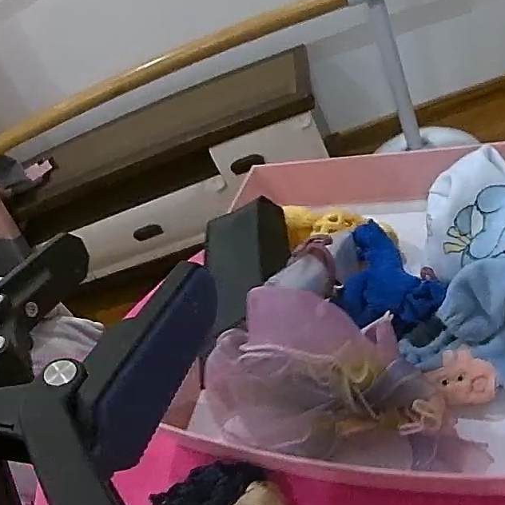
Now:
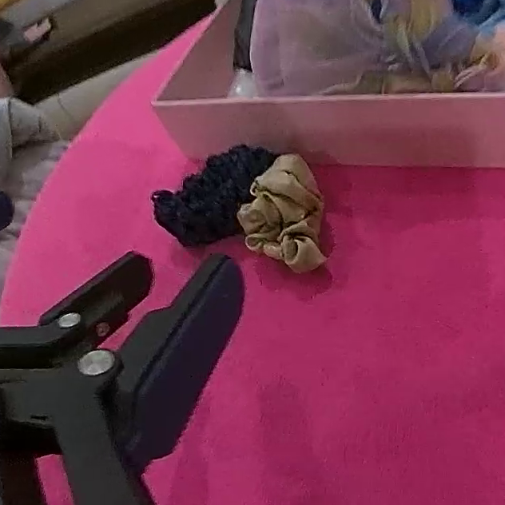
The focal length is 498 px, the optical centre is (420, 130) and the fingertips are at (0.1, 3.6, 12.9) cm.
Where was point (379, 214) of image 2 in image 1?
out of view
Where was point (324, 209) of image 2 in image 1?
out of view
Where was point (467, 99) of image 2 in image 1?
[408, 477]
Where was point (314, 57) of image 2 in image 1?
[267, 411]
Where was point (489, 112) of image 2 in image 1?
[431, 484]
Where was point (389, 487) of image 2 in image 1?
out of view
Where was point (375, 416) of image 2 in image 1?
out of view
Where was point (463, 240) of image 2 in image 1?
out of view
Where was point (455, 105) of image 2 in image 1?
[398, 480]
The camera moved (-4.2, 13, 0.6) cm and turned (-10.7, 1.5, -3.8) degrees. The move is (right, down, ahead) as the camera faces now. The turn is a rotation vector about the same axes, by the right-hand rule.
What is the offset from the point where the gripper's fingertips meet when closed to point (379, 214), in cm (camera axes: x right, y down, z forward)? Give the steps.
Same point in image 1: out of view, so can't triangulate
Depth ≈ 22.4 cm
Right of the camera = (x − centre x) × depth ÷ focal length = (379 − 420) × 22.4 ÷ 498 = -1.8 cm
Down from the camera = (y − centre y) × depth ÷ focal length = (214 − 130) × 22.4 ÷ 498 = 3.8 cm
From the fingertips = (right, down, depth) − fingertips = (-1.8, 3.8, 22.4) − (0.1, 3.6, 12.9) = (-1.9, 0.2, 9.5) cm
Between the fingers? no
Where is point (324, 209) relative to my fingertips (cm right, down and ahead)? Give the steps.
Same point in image 1: out of view, so can't triangulate
Depth ≈ 23.1 cm
Right of the camera ≈ -4.6 cm
Down from the camera ≈ 3.8 cm
From the fingertips = (right, down, depth) − fingertips = (-4.6, 3.8, 23.1) − (0.1, 3.6, 12.9) = (-4.7, 0.2, 10.2) cm
Between the fingers? no
